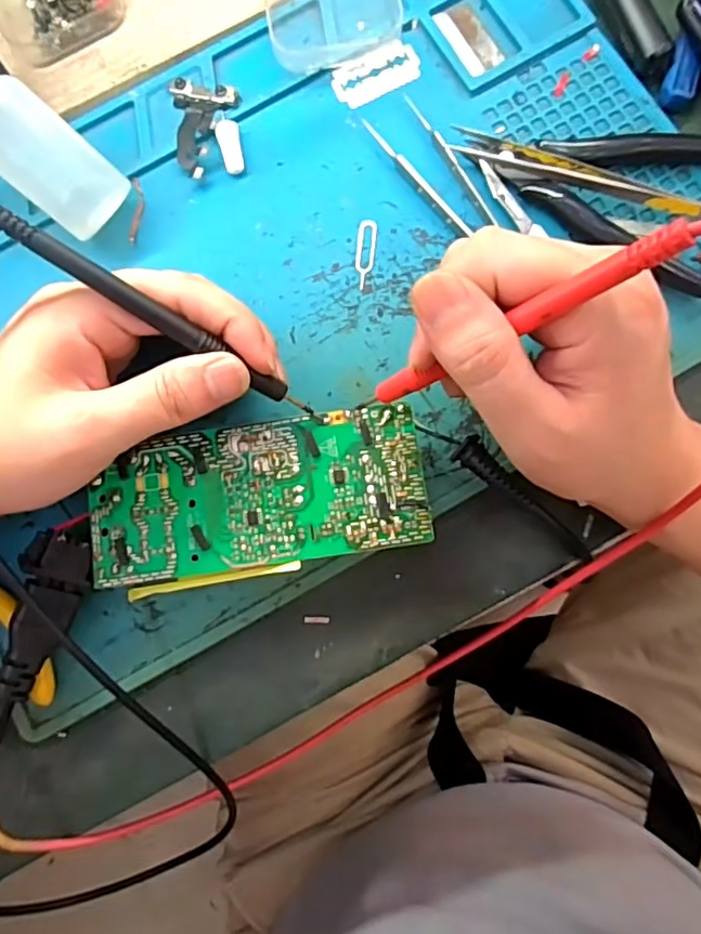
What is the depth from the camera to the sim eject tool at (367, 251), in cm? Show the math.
Opposite edges: (369, 220), (361, 291)
Actual size parallel to the image plane ≈ 3.3 cm
Apparent size = √((369 − 361)² + (291 − 220)²) = 71 px
Focal length ≈ 620 px
Distance = focal length × actual size / apparent size = 620 × 3.3 / 71 = 28.8 cm
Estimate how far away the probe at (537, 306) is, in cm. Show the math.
Opposite edges: (374, 400), (690, 231)
Actual size parallel to the image plane ≈ 11.5 cm
Apparent size = √((690 − 374)² + (400 − 231)²) = 358 px
Distance = focal length × actual size / apparent size = 620 × 11.5 / 358 = 19.9 cm
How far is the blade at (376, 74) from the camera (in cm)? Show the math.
Opposite edges: (334, 95), (418, 55)
Actual size parallel to the image plane ≈ 4.5 cm
Apparent size = √((418 − 334)² + (95 − 55)²) = 93 px
Distance = focal length × actual size / apparent size = 620 × 4.5 / 93 = 30.0 cm
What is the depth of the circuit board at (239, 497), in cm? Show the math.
Opposite edges: (89, 521), (425, 475)
Actual size parallel to the image plane ≈ 14.0 cm
Apparent size = √((425 − 89)² + (521 − 475)²) = 339 px
Distance = focal length × actual size / apparent size = 620 × 14.0 / 339 = 25.6 cm
